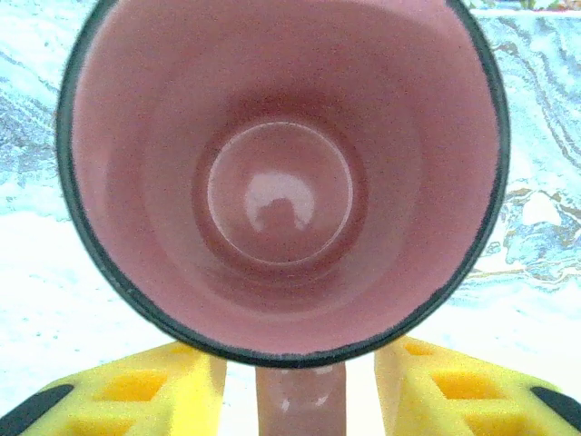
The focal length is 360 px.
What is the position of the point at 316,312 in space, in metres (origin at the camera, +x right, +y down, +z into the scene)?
(0.006, 0.024, 0.092)

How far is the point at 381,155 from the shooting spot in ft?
0.418

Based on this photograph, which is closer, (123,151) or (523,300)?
(123,151)

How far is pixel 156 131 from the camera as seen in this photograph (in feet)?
0.337

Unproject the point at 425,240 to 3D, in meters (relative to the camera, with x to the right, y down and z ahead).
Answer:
(0.032, 0.005, 0.087)

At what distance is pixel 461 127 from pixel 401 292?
38mm

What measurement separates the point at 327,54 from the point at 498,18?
149 mm

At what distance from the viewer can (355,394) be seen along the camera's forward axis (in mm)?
183

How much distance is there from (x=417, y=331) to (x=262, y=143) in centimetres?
12.6

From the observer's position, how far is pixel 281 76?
12.6 centimetres

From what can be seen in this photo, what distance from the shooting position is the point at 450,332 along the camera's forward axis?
187 millimetres

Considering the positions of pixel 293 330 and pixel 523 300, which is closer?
pixel 293 330

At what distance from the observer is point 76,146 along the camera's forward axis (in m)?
0.067

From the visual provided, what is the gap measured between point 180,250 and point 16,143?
0.136 m

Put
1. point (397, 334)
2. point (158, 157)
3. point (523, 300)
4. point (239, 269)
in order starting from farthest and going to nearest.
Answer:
point (523, 300), point (239, 269), point (158, 157), point (397, 334)

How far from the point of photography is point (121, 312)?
178mm

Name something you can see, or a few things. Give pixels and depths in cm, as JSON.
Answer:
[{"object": "mug", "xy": [281, 182], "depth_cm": 17.4}]

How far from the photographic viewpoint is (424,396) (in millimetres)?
60
